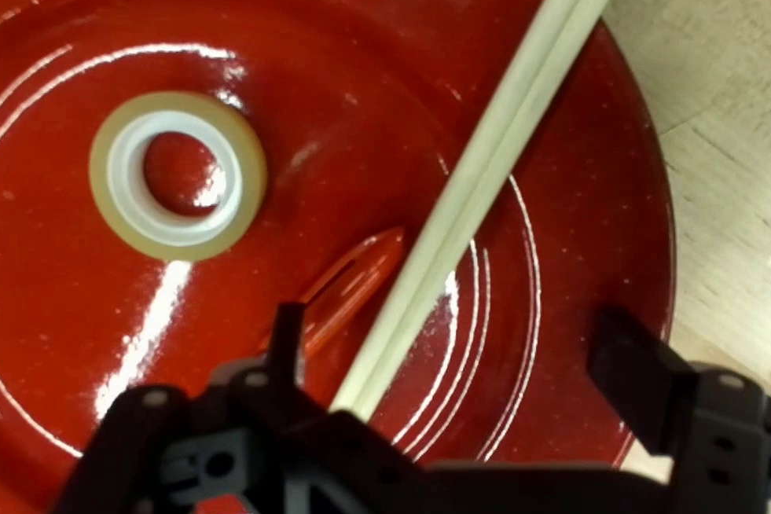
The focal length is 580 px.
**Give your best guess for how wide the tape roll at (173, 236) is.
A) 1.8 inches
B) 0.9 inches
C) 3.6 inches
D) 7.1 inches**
A

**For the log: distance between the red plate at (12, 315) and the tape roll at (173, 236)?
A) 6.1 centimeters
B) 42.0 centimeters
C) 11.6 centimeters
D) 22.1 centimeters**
A

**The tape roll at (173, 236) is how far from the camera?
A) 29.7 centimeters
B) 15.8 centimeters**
B

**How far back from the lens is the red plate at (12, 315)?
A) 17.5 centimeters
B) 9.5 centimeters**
A

